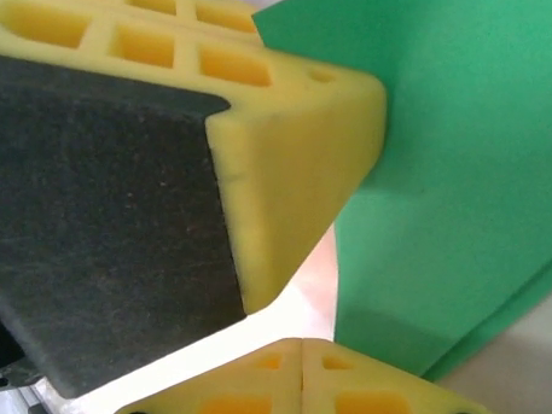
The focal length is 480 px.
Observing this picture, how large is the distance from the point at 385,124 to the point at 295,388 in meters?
0.045

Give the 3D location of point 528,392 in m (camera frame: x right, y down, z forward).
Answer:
(0.038, 0.028, 0.070)

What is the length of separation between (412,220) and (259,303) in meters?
0.031

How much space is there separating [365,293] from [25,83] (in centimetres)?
7.0

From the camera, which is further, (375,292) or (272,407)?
(375,292)

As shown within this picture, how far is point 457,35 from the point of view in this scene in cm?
6.9

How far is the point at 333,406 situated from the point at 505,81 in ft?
0.170

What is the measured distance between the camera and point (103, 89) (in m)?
0.048

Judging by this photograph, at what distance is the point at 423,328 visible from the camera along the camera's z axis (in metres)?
0.084

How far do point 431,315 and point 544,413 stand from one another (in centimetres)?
2.2

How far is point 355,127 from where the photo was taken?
0.073 meters

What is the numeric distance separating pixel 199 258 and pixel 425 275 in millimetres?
41

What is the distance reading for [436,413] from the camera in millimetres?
64

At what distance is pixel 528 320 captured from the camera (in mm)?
69

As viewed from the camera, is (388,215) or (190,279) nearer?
(190,279)

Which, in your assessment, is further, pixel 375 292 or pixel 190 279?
pixel 375 292

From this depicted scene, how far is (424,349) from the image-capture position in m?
0.085

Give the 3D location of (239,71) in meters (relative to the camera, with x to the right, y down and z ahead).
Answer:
(-0.005, -0.019, 0.067)

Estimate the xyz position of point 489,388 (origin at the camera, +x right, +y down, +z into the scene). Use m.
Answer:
(0.034, 0.029, 0.076)

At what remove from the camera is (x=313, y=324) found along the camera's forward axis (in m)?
0.108

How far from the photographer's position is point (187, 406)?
0.068 m
